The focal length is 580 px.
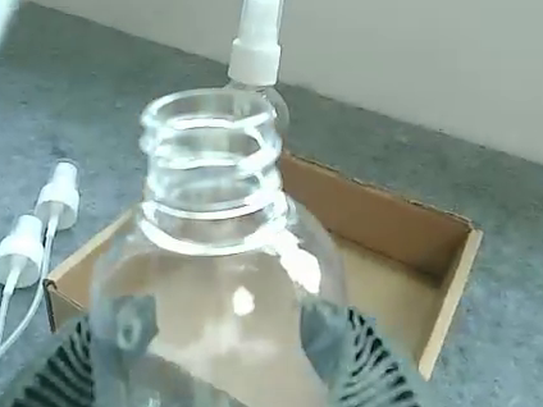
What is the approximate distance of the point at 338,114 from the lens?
472 mm

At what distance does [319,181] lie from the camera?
0.336m

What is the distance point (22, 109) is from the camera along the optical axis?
16.49 inches

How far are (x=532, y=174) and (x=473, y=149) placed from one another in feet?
0.150

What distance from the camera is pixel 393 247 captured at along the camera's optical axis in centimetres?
33.2

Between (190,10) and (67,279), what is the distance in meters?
0.337

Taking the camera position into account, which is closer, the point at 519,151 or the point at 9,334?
the point at 9,334

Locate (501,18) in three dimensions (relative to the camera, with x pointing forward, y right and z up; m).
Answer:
(0.411, 0.161, 0.130)

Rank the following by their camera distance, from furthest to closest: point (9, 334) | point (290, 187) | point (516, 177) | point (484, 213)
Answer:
point (516, 177), point (484, 213), point (290, 187), point (9, 334)

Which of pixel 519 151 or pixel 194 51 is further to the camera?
pixel 194 51

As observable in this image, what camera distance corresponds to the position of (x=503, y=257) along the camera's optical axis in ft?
1.163

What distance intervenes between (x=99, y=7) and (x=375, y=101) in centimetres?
28.3

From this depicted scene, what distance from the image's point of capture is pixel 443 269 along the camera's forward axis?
1.061ft

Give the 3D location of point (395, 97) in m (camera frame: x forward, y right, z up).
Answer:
(0.473, 0.100, 0.086)

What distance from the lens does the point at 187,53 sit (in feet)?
1.737

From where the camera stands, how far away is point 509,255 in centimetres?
35.6

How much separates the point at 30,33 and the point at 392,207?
0.382 m

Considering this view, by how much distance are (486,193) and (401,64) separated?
0.405 ft

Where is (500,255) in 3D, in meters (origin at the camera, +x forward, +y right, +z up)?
(0.355, 0.137, -0.031)

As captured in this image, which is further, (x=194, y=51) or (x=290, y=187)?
(x=194, y=51)

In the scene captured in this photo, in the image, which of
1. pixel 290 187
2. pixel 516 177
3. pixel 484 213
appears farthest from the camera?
pixel 516 177

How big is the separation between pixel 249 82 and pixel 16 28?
1.183ft

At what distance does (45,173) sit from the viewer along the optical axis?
361 mm
